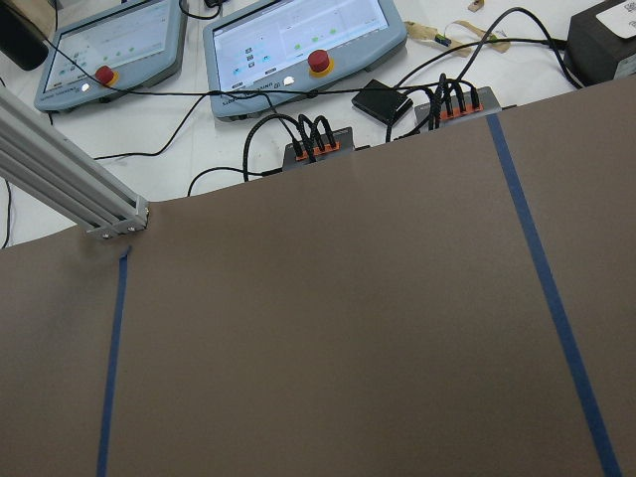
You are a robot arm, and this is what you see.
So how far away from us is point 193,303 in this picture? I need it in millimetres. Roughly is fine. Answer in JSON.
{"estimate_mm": 449}
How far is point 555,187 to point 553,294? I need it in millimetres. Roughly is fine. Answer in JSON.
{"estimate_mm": 95}
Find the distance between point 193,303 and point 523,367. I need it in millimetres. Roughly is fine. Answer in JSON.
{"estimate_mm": 296}
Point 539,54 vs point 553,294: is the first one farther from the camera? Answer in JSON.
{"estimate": true}
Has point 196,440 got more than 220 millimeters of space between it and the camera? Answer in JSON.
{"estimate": true}
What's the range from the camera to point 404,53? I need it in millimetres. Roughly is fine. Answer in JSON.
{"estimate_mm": 642}
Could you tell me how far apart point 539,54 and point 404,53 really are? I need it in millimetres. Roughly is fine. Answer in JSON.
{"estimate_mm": 172}
